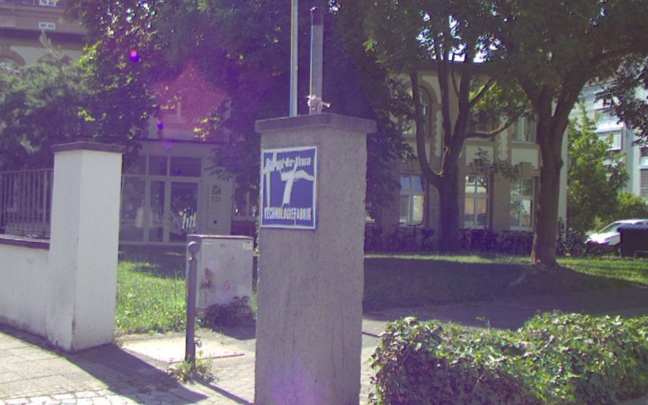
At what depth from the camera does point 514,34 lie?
10160mm

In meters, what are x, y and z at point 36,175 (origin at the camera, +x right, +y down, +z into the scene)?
(-3.18, -0.28, 7.66)

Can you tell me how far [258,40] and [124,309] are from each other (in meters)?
6.81

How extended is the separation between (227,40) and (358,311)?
20.0 feet

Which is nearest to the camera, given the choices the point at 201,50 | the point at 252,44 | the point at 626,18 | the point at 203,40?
the point at 626,18

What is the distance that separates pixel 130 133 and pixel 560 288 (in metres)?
14.0

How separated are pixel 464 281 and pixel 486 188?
19.8m

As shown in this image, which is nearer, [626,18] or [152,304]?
[152,304]

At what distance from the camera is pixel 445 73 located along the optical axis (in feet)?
86.0

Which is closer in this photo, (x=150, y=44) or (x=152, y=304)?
(x=152, y=304)

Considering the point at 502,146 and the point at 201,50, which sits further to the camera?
the point at 502,146

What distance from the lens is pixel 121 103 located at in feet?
65.6

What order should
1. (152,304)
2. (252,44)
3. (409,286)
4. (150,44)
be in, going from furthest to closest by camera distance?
(150,44) > (252,44) > (409,286) > (152,304)

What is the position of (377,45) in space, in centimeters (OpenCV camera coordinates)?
(76, -226, 1126)

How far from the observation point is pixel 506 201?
32.7 meters

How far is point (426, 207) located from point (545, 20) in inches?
867

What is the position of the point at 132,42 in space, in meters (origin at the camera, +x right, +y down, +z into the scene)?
(-5.94, -4.80, 22.01)

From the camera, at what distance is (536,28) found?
9.91 meters

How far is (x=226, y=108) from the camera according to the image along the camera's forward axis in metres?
17.8

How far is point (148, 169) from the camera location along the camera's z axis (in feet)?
90.2

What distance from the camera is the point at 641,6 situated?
34.0 ft

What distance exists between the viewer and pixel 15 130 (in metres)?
19.8

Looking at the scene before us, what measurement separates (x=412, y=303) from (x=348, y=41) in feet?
15.5
